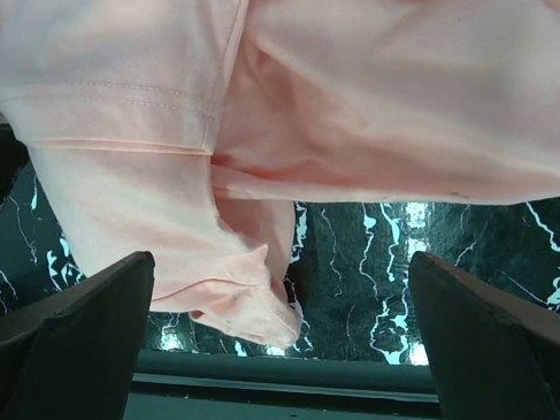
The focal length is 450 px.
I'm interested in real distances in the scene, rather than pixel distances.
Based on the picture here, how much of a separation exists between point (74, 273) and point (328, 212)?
0.637 feet

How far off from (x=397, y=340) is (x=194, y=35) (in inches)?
8.38

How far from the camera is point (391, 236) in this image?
0.845 feet

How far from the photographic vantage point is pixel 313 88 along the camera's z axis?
216 mm

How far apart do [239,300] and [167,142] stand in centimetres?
9.8

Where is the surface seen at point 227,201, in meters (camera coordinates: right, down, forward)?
(-0.025, -0.004, 0.213)

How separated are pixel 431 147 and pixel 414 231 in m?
0.056

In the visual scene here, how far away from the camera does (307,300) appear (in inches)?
11.34

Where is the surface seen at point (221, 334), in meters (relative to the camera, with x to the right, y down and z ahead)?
(-0.041, 0.087, 0.317)

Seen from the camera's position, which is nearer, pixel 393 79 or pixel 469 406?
pixel 469 406

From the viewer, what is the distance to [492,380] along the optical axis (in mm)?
91

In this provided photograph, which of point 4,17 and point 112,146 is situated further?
point 4,17

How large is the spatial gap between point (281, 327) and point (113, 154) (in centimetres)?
13.0

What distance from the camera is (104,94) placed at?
19.5 centimetres

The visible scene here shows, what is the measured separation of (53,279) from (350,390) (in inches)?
9.08

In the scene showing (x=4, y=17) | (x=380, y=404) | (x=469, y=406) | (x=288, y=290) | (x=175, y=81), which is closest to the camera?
(x=469, y=406)

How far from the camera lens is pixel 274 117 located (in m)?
0.230

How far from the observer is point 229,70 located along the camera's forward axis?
195 millimetres

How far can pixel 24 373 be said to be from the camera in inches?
3.03

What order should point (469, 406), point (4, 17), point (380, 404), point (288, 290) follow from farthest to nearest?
point (380, 404) > point (288, 290) > point (4, 17) > point (469, 406)

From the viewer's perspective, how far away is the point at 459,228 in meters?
0.246

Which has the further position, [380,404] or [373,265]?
[380,404]

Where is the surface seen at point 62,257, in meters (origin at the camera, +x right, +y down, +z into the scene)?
(-0.156, 0.034, 0.324)
